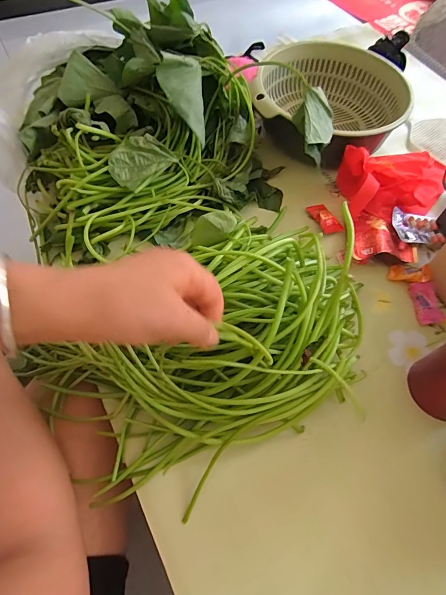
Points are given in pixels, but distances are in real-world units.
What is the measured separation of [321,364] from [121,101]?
412mm

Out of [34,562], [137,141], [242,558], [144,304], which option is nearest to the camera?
[144,304]

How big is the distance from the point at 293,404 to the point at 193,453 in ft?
0.342

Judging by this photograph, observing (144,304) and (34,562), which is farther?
(34,562)

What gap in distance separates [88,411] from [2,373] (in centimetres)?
8.6

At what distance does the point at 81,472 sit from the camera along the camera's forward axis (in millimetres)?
342

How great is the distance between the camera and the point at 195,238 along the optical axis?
15.04 inches

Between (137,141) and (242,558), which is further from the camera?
(137,141)

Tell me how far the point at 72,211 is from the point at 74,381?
193mm

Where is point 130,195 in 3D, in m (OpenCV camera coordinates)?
(-0.112, -0.123, 0.433)

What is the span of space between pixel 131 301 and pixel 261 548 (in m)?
0.250

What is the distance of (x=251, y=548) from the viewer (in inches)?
12.11

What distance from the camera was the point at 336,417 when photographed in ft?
1.191

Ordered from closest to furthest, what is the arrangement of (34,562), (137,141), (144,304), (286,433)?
(144,304) < (34,562) < (286,433) < (137,141)

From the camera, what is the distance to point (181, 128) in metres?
0.475

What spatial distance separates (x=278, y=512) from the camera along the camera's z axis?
32.2 centimetres

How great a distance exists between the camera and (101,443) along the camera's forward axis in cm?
35.0

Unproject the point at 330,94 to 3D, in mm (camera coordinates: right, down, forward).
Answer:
(189, -354, 625)

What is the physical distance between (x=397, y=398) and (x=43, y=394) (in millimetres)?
365

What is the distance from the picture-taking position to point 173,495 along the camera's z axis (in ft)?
1.064

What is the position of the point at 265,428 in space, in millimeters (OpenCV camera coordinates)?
(40, 123, 335)

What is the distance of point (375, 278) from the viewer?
450mm

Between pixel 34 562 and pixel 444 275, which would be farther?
pixel 444 275
